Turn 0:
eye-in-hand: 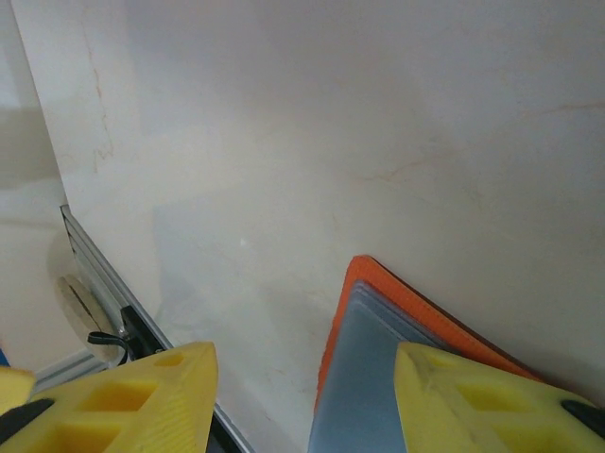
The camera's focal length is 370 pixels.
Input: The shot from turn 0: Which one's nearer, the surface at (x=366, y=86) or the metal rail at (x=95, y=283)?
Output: the surface at (x=366, y=86)
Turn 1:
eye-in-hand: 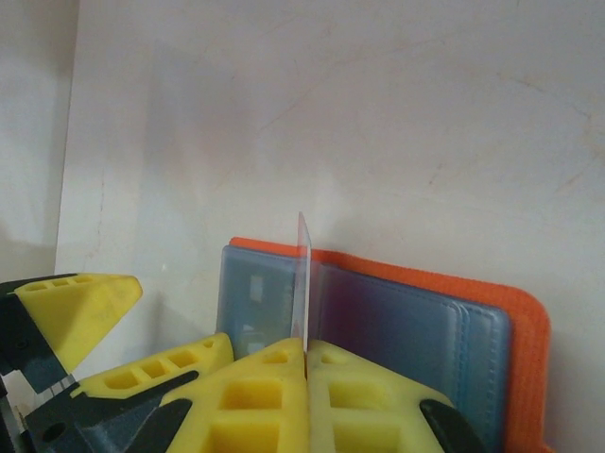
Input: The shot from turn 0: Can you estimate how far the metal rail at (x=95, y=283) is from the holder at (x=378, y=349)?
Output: 46.5 cm
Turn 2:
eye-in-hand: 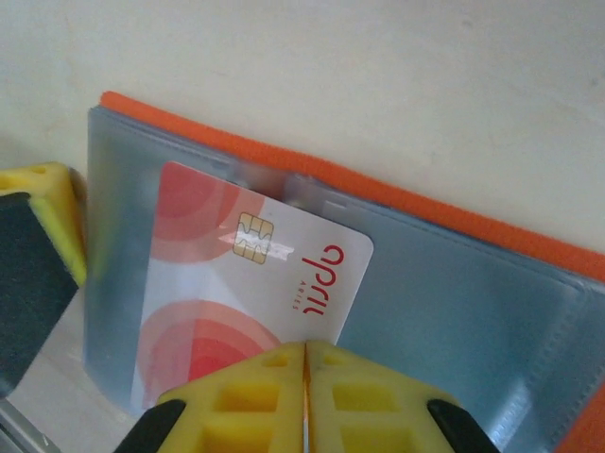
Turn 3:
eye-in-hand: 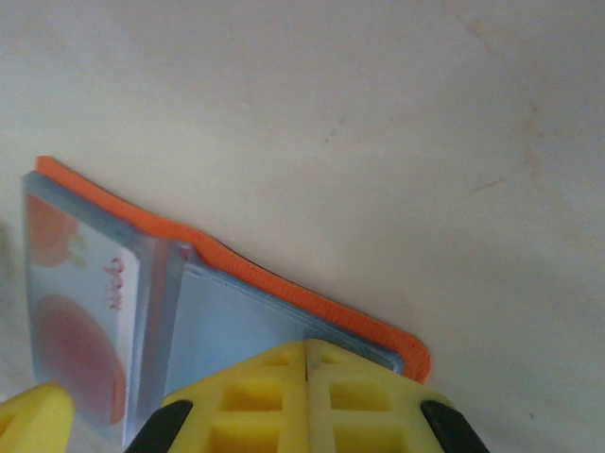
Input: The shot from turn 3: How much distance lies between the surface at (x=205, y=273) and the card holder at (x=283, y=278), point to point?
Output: 2.3 cm
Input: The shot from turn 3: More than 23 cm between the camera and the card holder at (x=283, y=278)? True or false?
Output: false
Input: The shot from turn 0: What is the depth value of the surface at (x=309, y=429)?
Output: 17.9 cm
